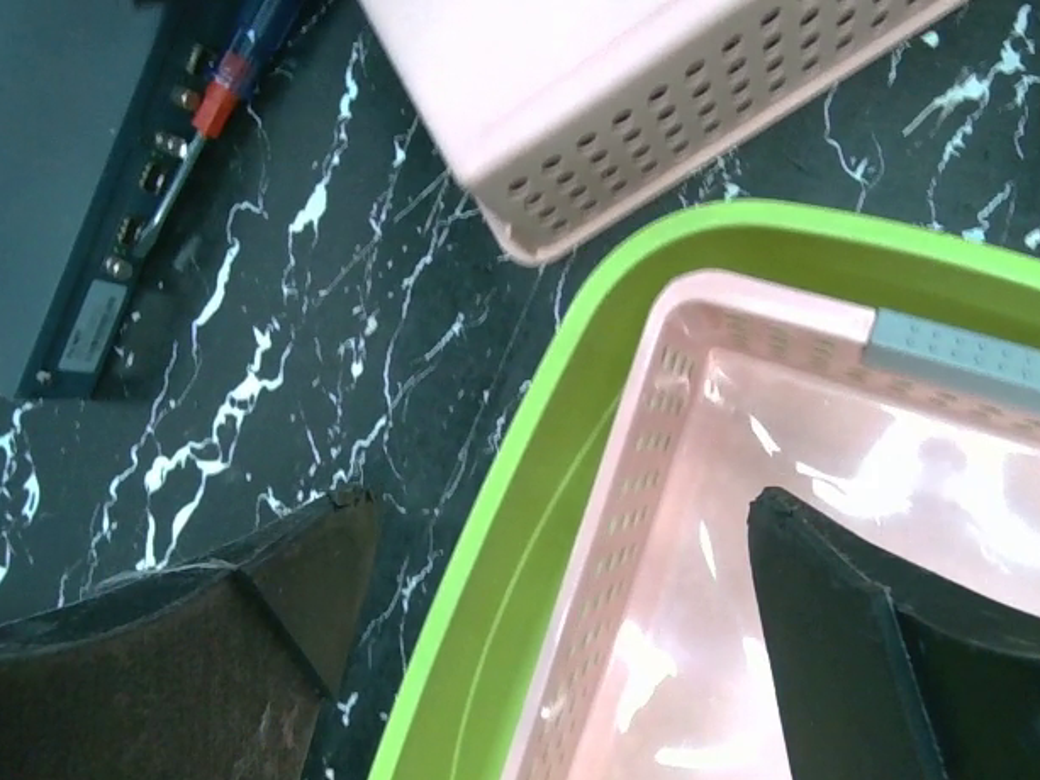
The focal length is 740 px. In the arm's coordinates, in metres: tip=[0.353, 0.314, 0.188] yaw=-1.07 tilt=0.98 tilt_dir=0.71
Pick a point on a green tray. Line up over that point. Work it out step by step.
Green tray: at (553, 424)
Going straight down, the gripper lands at: (687, 484)
Gap right in the image ≈ -0.035 m
Gap up in the image ≈ 0.022 m
Image right, in the arm's axes = (cos(yaw), sin(yaw)) = (cos(-1.07), sin(-1.07)) = (0.480, -0.877)
Image up, in the arm's axes = (-sin(yaw), cos(yaw)) = (0.877, 0.480)
Move = gap right × image right + gap up × image up = -0.035 × (0.480, -0.877) + 0.022 × (0.877, 0.480) = (0.002, 0.041) m
Goal = tip + move = (0.353, 0.314) + (0.002, 0.041) = (0.355, 0.355) m
Distance to move = √(0.002² + 0.041²) = 0.041 m
Lined up before the move (within 0.02 m)? 0.041 ≥ 0.02, so no
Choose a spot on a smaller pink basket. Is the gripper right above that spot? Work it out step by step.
Smaller pink basket: at (961, 560)
Going straight down, the gripper lands at: (687, 484)
Gap right in the image ≈ 0.105 m
Gap up in the image ≈ -0.029 m
Image right, in the arm's axes = (cos(yaw), sin(yaw)) = (cos(-1.07), sin(-1.07)) = (0.480, -0.877)
Image up, in the arm's axes = (-sin(yaw), cos(yaw)) = (0.877, 0.480)
Move = gap right × image right + gap up × image up = 0.105 × (0.480, -0.877) + (-0.029) × (0.877, 0.480) = (0.025, -0.106) m
Goal = tip + move = (0.353, 0.314) + (0.025, -0.106) = (0.378, 0.208) m
Distance to move = √(0.025² + (-0.106)²) = 0.109 m
Lined up (within 0.02 m)? 0.109 ≥ 0.02, so no
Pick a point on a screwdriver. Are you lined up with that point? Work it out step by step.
Screwdriver: at (223, 77)
Going straight down, the gripper lands at: (687, 484)
Gap right in the image ≈ -0.220 m
Gap up in the image ≈ 0.199 m
Image right, in the arm's axes = (cos(yaw), sin(yaw)) = (cos(-1.07), sin(-1.07)) = (0.480, -0.877)
Image up, in the arm's axes = (-sin(yaw), cos(yaw)) = (0.877, 0.480)
Move = gap right × image right + gap up × image up = -0.220 × (0.480, -0.877) + 0.199 × (0.877, 0.480) = (0.069, 0.288) m
Goal = tip + move = (0.353, 0.314) + (0.069, 0.288) = (0.422, 0.602) m
Distance to move = √(0.069² + 0.288²) = 0.296 m
Lined up (within 0.02 m)? 0.296 ≥ 0.02, so no
